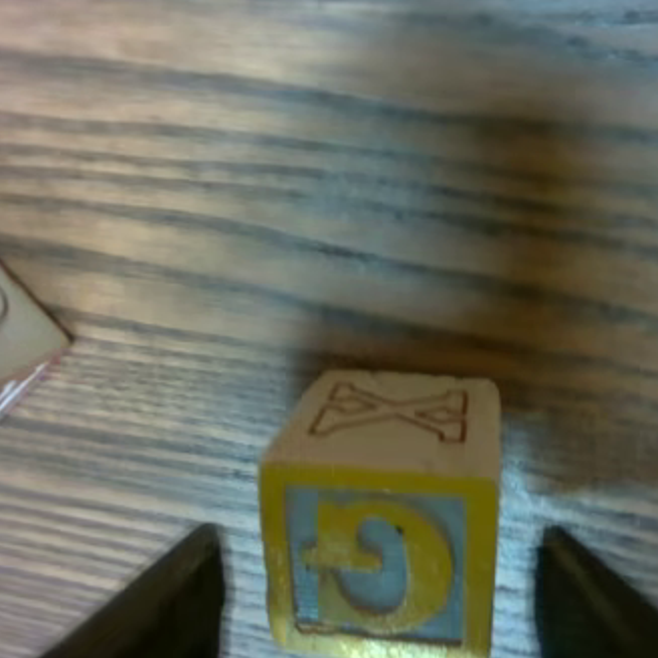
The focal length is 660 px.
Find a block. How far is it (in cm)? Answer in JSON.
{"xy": [379, 463], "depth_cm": 8.0}
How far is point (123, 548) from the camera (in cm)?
12.8
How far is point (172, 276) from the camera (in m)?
0.110
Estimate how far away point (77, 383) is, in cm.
11.9
